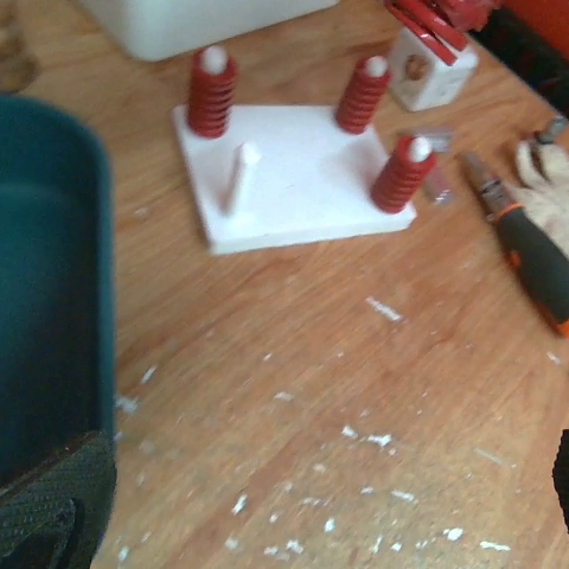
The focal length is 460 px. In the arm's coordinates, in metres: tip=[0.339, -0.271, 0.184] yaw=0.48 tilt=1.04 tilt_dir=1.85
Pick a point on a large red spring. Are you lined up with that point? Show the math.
Large red spring: at (366, 85)
Where the gripper would land, going straight down: (232, 527)
Gap right in the picture ≈ 0.059 m
Gap up in the picture ≈ 0.288 m
Picture right, in the arm's axes = (cos(yaw), sin(yaw)) = (cos(0.48), sin(0.48)) = (0.887, 0.462)
Picture up, in the arm's axes = (-sin(yaw), cos(yaw)) = (-0.462, 0.887)
Move = gap right × picture right + gap up × picture up = 0.059 × (0.887, 0.462) + 0.288 × (-0.462, 0.887) = (-0.081, 0.283) m
Goal = tip + move = (0.339, -0.271) + (-0.081, 0.283) = (0.258, 0.012) m
Length of the move = √((-0.081)² + 0.283²) = 0.294 m
Lined up (within 0.02 m)? 0.294 ≥ 0.02, so no
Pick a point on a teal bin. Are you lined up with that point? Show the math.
Teal bin: at (27, 189)
Where the gripper would land, going straight down: (232, 527)
Gap right in the picture ≈ -0.145 m
Gap up in the picture ≈ 0.179 m
Picture right, in the arm's axes = (cos(yaw), sin(yaw)) = (cos(0.48), sin(0.48)) = (0.887, 0.462)
Picture up, in the arm's axes = (-sin(yaw), cos(yaw)) = (-0.462, 0.887)
Move = gap right × picture right + gap up × picture up = -0.145 × (0.887, 0.462) + 0.179 × (-0.462, 0.887) = (-0.211, 0.092) m
Goal = tip + move = (0.339, -0.271) + (-0.211, 0.092) = (0.128, -0.179) m
Length of the move = √((-0.211)² + 0.092²) = 0.230 m
Lined up (within 0.02 m)? 0.230 ≥ 0.02, so no
